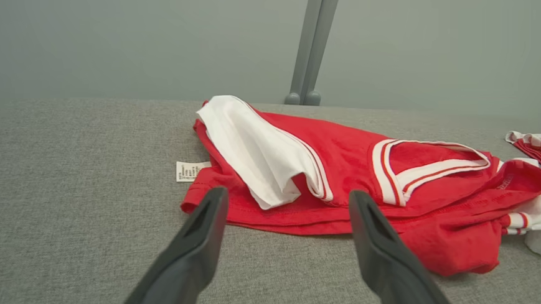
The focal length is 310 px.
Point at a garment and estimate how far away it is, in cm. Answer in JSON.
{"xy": [291, 162], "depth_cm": 21.1}
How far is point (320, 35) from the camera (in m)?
0.639
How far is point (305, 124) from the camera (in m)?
0.301
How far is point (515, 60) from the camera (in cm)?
80.2
